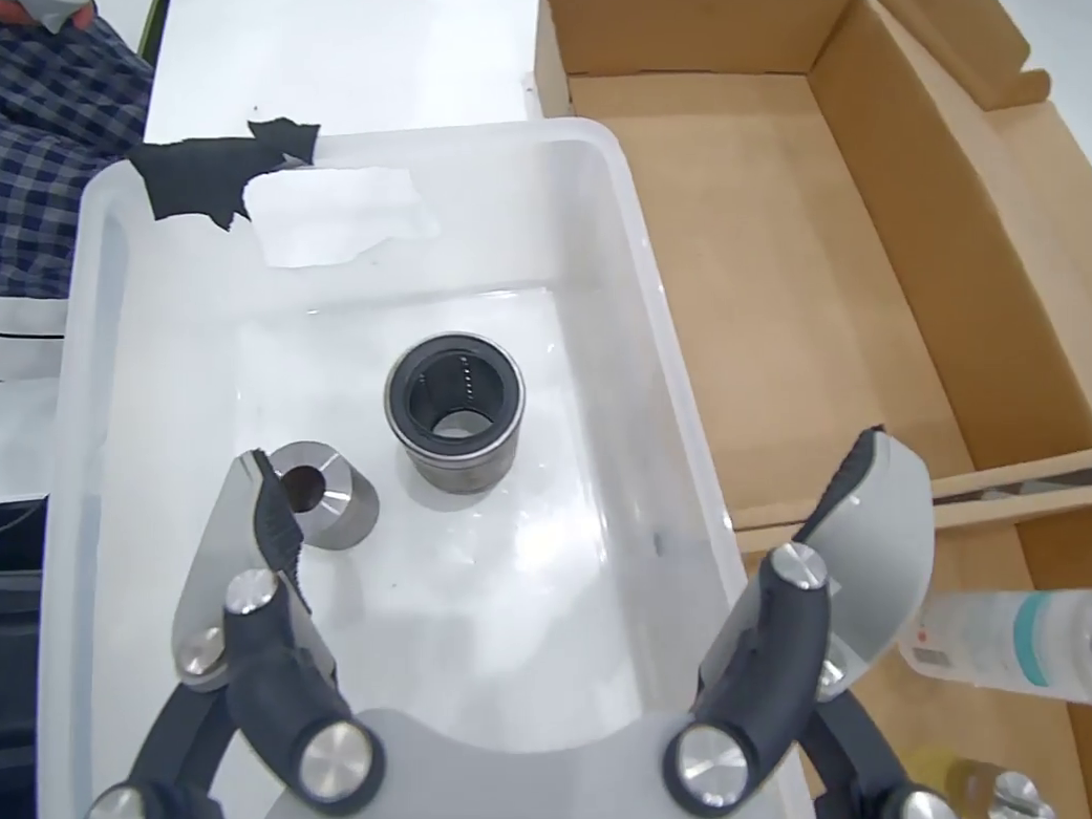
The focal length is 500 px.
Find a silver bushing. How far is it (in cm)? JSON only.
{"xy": [325, 509], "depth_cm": 18.5}
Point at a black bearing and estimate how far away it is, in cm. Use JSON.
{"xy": [458, 405], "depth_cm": 23.1}
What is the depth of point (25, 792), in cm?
42.5
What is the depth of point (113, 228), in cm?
17.1
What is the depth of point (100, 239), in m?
0.163
